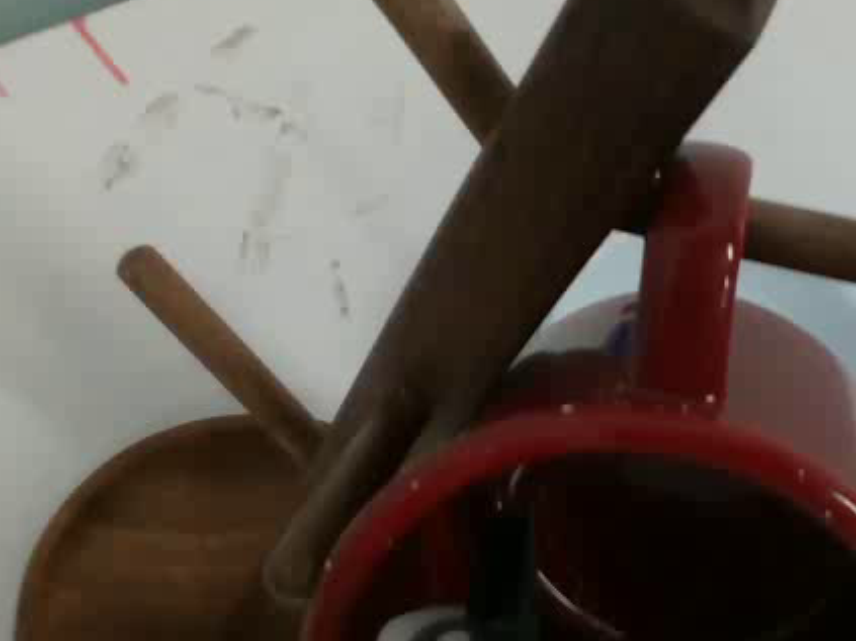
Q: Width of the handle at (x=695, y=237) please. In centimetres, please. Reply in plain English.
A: The handle at (x=695, y=237) is roughly 1.4 centimetres across.
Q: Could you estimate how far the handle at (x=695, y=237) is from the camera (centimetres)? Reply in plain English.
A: The z-distance from the camera to the handle at (x=695, y=237) is 17.8 centimetres.
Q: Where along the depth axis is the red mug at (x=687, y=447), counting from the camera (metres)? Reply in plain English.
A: The red mug at (x=687, y=447) lies at roughly 0.163 metres from the camera.
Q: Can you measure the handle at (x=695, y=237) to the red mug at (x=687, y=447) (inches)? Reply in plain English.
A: The distance from the handle at (x=695, y=237) to the red mug at (x=687, y=447) is 1.3 inches.
